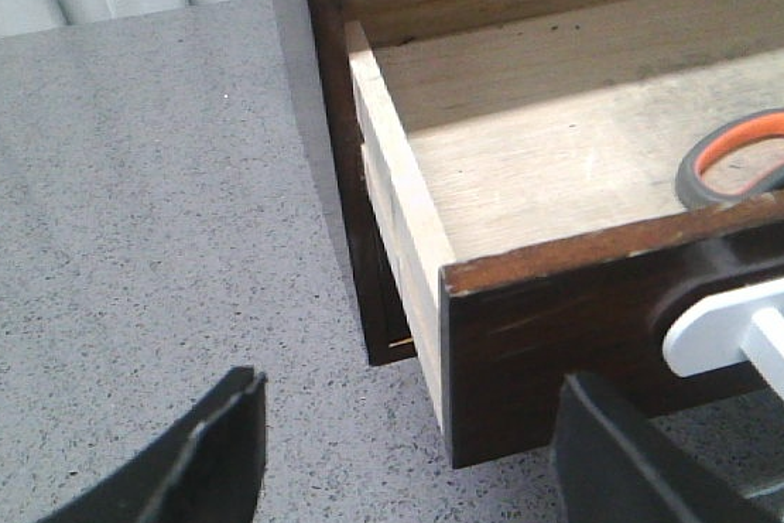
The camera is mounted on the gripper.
Prompt: Where does the drawer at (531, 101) sit, left or right, with respect to the gripper?
Response: Right.

Prompt: In the gripper frame, how far must I translate up or down so I'm aligned with the drawer?
Response: 0.013 m up.

Prompt: What's the approach-axis offset to the drawer from the fingertips?
Response: ~0.212 m.

